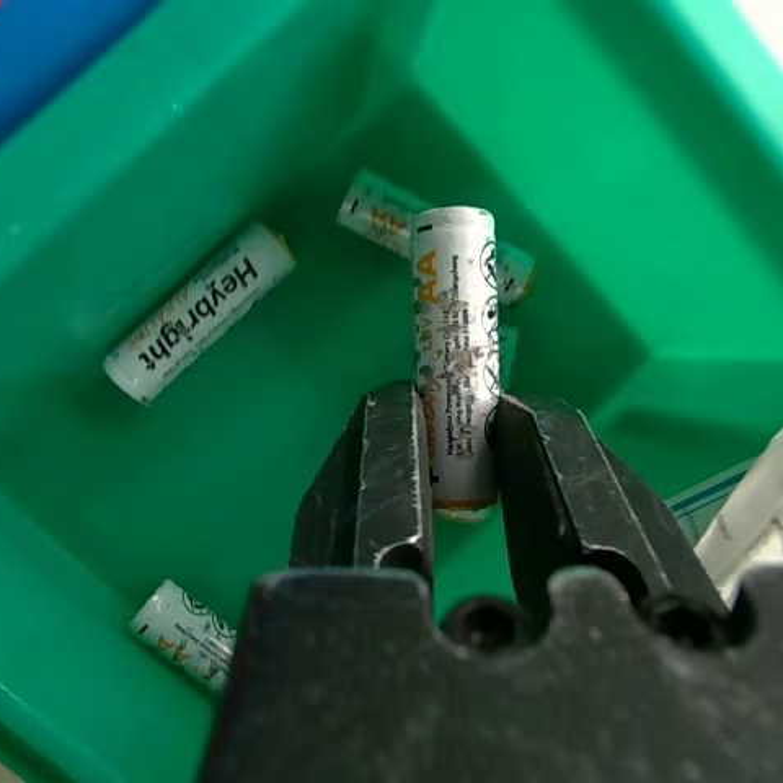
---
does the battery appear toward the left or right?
left
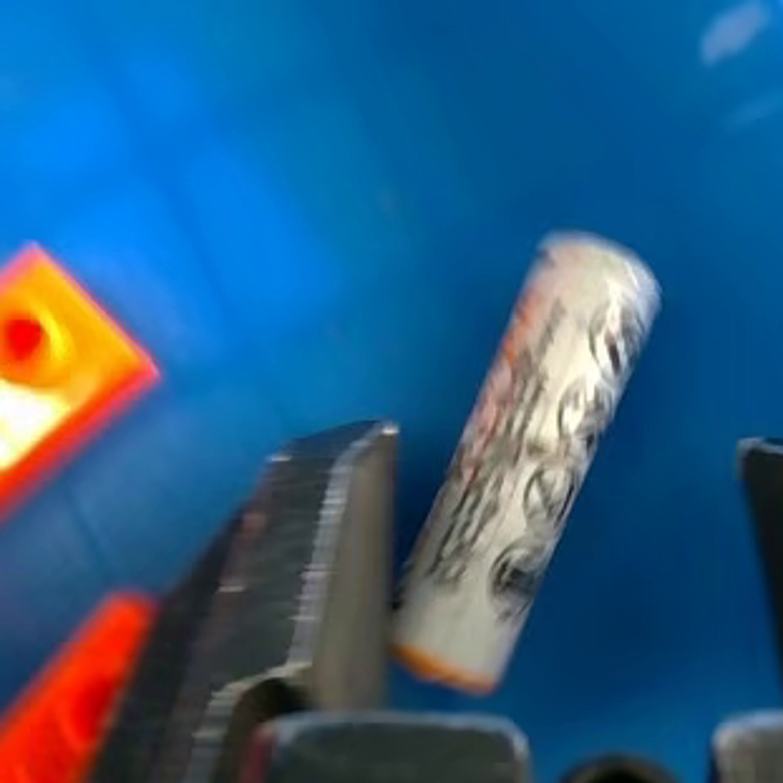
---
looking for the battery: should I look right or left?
right
